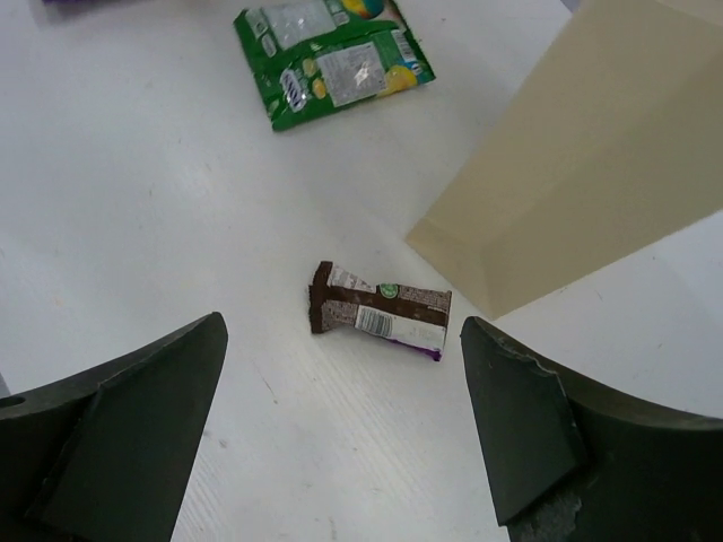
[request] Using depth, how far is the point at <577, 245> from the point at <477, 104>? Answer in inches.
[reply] 10.9 in
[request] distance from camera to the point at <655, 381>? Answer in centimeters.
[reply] Approximately 41.1 cm.
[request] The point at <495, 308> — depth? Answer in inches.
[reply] Depth: 14.7 in.
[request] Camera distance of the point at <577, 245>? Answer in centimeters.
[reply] Roughly 25.6 cm.
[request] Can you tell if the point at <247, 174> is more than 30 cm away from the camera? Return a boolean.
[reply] True
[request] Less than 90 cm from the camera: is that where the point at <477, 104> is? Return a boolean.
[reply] True
